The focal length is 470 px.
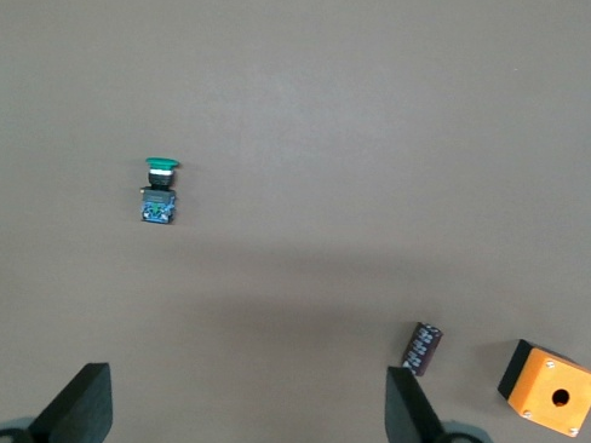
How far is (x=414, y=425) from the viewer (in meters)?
0.118

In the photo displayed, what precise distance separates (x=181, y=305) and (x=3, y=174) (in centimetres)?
28.4

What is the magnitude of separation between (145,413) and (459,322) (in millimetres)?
430

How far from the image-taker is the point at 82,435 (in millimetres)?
129

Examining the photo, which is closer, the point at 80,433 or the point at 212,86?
the point at 80,433

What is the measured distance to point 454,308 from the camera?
24.09 inches

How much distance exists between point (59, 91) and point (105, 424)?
543 millimetres

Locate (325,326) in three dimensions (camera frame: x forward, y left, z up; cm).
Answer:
(61.3, -3.8, -13.6)

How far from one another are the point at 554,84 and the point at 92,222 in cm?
60.8

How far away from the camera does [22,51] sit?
57.2 cm

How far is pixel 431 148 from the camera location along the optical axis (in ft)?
1.935

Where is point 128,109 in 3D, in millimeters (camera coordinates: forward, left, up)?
(581, 210, 141)

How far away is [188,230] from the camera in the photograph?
1.964 ft

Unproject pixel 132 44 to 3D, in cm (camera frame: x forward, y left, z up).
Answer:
(57.2, 20.4, 22.2)

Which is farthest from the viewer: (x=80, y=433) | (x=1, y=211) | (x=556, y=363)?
(x=1, y=211)

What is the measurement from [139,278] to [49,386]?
0.194m

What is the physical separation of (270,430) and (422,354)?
0.736 ft

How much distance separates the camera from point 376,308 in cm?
61.1

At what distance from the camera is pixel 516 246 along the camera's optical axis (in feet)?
1.981

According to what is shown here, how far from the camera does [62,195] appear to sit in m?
0.592

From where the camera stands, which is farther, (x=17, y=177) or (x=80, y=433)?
(x=17, y=177)

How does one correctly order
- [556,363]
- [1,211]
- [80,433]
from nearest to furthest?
1. [80,433]
2. [556,363]
3. [1,211]

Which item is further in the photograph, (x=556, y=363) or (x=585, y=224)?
(x=585, y=224)
